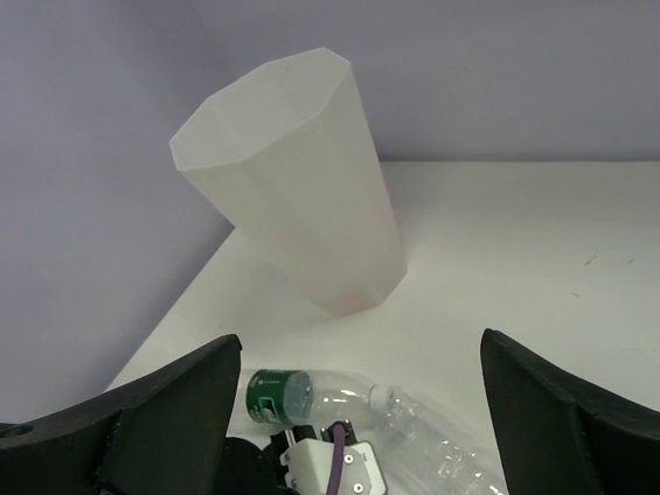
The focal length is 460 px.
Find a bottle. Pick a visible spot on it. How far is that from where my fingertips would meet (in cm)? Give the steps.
Where the fingertips would meet: pixel (359, 343), depth ≈ 14.9 cm
Bottle: pixel (289, 397), depth ≈ 51.8 cm
Ahead = object depth - fingertip depth = 51.8 - 14.9 = 36.9 cm
Right of the fingertips ≈ -9.2 cm
Down from the fingertips ≈ 10.9 cm
Distance = √(ahead² + right² + down²) = √(36.9² + (-9.2)² + 10.9²) = 39.6 cm
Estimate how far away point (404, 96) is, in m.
0.74
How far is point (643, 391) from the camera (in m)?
0.44
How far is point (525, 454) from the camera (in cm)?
10.7
